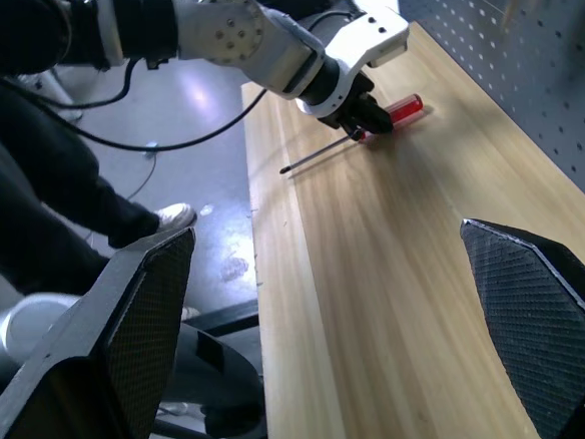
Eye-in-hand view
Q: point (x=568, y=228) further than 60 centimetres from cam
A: No.
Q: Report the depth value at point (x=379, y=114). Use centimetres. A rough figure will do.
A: 41 centimetres.
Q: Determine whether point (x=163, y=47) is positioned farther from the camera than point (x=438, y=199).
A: No.
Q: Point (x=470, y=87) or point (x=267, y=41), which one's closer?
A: Point (x=267, y=41).
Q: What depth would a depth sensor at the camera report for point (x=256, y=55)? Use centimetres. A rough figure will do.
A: 32 centimetres.
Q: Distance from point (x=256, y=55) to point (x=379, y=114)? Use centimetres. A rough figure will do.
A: 15 centimetres.
